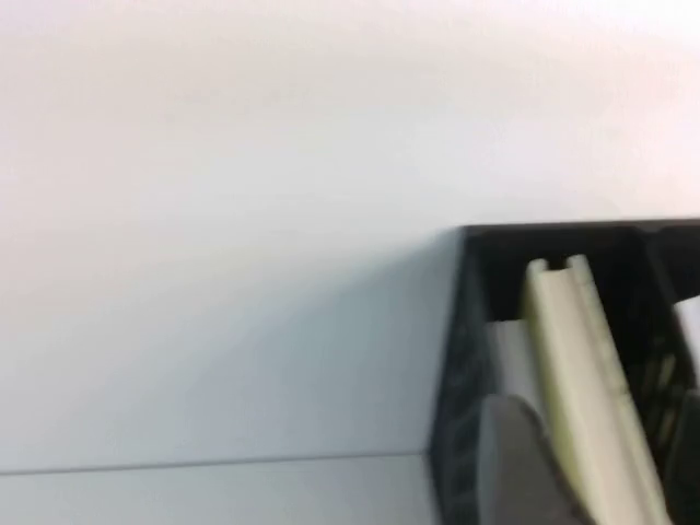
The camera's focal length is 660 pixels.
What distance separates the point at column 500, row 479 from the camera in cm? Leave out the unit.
8

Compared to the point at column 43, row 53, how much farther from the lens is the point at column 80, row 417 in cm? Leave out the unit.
21

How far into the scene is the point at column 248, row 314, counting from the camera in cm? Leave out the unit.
42

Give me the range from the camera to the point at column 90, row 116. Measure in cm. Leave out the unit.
31

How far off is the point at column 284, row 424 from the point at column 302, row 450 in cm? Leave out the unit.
5

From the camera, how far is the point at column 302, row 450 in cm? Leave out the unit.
56

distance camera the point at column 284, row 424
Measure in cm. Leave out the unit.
53

